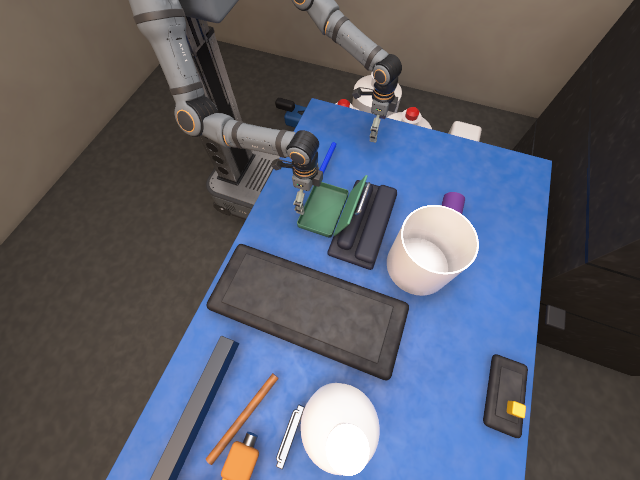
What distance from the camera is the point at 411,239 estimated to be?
98.3 cm

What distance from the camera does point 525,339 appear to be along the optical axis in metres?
0.857

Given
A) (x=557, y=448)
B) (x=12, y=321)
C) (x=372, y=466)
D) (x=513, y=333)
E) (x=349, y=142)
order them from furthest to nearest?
(x=12, y=321)
(x=557, y=448)
(x=349, y=142)
(x=513, y=333)
(x=372, y=466)

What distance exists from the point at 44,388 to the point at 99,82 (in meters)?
1.844

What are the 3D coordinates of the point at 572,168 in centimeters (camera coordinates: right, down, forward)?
(88.3, -25.0, 107.9)

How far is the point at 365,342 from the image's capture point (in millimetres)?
818

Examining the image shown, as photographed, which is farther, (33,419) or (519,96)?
(519,96)

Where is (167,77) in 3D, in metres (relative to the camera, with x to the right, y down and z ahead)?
(-0.377, -0.401, 0.762)

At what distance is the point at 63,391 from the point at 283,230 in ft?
4.641

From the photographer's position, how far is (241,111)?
2213 millimetres

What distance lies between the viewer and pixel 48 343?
156.4cm

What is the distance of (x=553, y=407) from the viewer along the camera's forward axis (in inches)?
55.75

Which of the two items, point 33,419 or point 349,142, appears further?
point 33,419

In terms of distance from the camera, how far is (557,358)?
1503 millimetres

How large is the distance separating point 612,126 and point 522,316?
64.9 centimetres

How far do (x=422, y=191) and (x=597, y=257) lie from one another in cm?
50.3

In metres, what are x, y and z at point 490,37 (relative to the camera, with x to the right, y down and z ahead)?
(1.012, -1.201, 1.830)

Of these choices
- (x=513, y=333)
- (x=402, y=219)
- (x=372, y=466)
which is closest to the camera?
(x=372, y=466)

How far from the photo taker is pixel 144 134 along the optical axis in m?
2.135

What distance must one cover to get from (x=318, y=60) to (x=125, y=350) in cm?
231.4

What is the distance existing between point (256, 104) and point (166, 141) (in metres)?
0.678

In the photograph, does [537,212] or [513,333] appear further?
[537,212]

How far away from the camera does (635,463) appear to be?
52.16 inches
